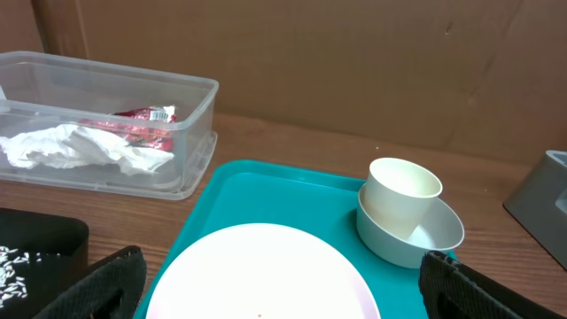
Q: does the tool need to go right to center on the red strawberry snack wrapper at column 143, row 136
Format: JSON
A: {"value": false}
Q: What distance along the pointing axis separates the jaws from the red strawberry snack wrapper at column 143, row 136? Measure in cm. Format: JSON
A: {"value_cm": 22.7}
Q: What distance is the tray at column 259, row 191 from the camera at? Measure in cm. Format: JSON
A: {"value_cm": 39.4}
